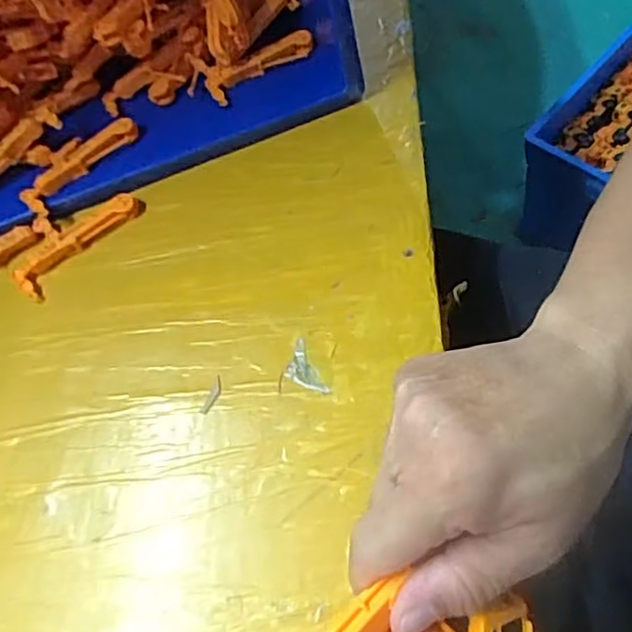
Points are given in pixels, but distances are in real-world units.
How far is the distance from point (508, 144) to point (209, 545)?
1.166 meters

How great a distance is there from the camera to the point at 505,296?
0.514 m

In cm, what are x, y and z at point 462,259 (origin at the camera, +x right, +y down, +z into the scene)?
(13.1, -5.0, 55.0)

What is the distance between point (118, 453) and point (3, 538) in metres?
0.072

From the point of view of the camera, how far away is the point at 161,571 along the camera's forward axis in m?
0.377

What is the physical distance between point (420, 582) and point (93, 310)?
323 mm

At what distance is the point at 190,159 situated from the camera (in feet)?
1.711

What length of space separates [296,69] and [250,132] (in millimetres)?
74

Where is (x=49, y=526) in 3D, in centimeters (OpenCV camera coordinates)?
(-14.6, 11.7, 40.3)

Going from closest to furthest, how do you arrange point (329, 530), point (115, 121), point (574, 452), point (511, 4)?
point (574, 452) → point (329, 530) → point (115, 121) → point (511, 4)

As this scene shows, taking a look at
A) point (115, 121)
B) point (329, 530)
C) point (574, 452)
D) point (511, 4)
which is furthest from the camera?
point (511, 4)

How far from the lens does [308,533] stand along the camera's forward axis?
0.370 m

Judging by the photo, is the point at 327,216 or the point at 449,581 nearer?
the point at 449,581

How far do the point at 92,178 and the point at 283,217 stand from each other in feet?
0.497

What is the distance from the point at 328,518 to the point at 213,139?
305mm

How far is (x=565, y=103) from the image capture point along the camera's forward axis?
1061 millimetres

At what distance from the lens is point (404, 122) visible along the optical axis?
50.3 cm

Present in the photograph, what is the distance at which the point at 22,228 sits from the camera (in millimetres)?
506

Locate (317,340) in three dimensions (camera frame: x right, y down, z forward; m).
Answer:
(0.004, 0.014, 0.424)

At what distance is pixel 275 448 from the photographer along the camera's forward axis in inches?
15.59

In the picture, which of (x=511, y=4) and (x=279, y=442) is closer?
(x=279, y=442)

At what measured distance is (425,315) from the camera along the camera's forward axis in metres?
0.415

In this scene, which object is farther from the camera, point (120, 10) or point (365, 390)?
point (120, 10)
